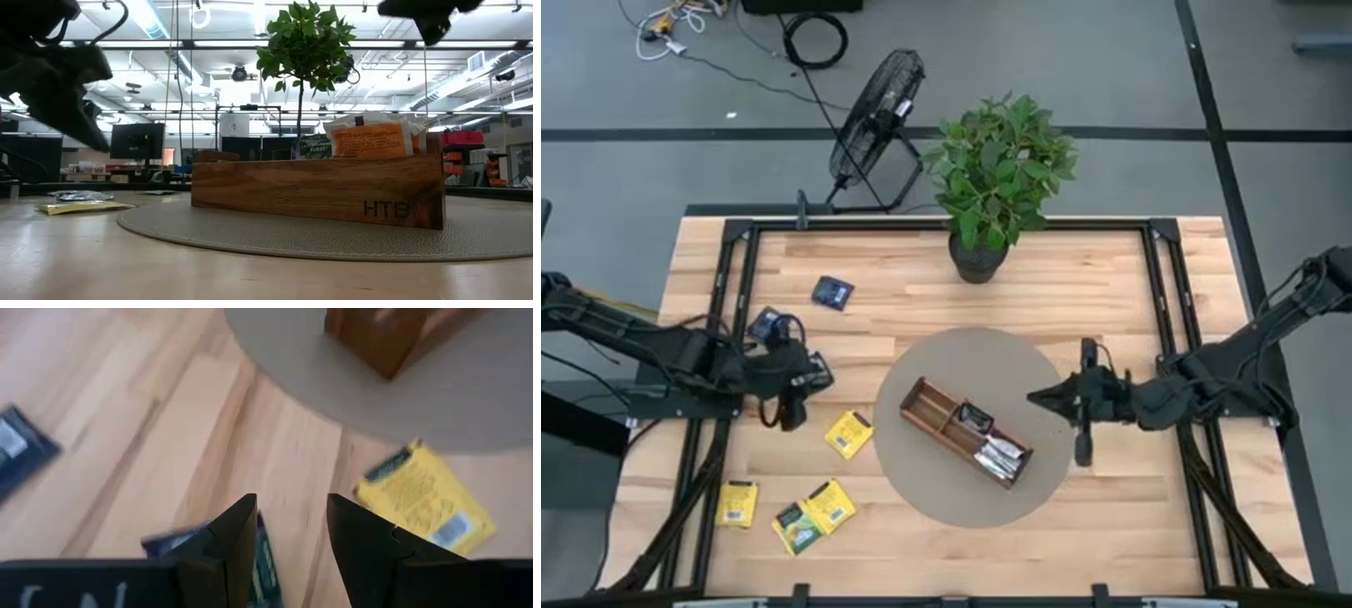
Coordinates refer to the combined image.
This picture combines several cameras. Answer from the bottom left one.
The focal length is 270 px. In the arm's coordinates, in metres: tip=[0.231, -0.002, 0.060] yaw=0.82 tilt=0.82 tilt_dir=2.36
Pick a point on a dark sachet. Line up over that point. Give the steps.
Dark sachet: at (264, 562)
Where the gripper would land: (281, 540)
Offset right in the image: about -0.010 m
Offset up in the image: about -0.014 m
Image right, in the arm's axes = (cos(yaw), sin(yaw)) = (cos(0.82), sin(0.82)) = (0.682, 0.731)
Image up, in the arm's axes = (-sin(yaw), cos(yaw)) = (-0.731, 0.682)
Move = offset right * image right + offset up * image up = -0.010 * (0.682, 0.731) + (-0.014) * (-0.731, 0.682) = (0.003, -0.017) m
Target = tip + move = (0.231, -0.002) + (0.003, -0.017) = (0.234, -0.019) m
Distance to move = sqrt(0.003^2 + (-0.017)^2) = 0.017 m
Lined up already (within 0.02 m)? 0.017 < 0.02, so yes
